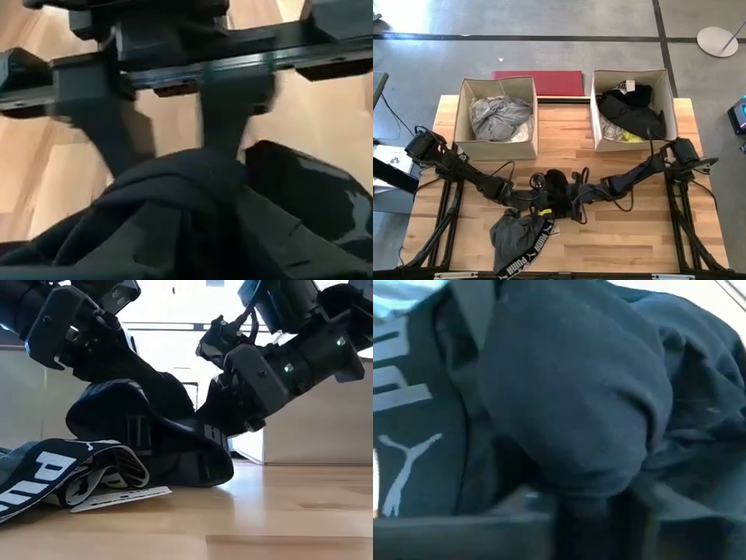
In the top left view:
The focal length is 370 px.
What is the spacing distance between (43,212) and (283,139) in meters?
0.156

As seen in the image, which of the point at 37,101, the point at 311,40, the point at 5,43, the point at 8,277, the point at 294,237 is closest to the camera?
the point at 8,277

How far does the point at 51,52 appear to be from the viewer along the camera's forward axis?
1.104 feet

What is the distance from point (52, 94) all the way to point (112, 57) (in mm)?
31

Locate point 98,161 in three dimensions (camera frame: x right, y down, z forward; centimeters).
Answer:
(-5.9, 1.4, 24.2)

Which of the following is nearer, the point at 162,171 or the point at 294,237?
the point at 294,237

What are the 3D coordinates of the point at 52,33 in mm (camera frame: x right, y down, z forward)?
(-134, -107, 359)

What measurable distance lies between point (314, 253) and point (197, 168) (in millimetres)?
44

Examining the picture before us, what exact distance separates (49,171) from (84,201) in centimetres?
3.9

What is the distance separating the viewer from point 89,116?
147 millimetres

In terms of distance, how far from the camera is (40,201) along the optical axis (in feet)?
0.751

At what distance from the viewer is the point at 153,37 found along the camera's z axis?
0.451 feet

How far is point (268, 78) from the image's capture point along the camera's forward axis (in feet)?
0.452

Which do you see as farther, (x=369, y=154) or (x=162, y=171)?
(x=369, y=154)

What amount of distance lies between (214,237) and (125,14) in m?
0.092

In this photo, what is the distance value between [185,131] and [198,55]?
0.356ft

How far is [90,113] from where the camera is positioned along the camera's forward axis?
5.78 inches

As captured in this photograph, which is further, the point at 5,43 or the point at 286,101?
the point at 5,43

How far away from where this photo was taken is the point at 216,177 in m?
0.100

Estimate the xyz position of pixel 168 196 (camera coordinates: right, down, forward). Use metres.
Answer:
(-0.005, 0.014, 0.089)

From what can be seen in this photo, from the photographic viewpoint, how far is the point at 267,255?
2.63 inches

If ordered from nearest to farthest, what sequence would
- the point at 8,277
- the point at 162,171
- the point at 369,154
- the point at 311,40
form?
the point at 8,277 < the point at 162,171 < the point at 311,40 < the point at 369,154

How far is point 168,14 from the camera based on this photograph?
0.452 ft
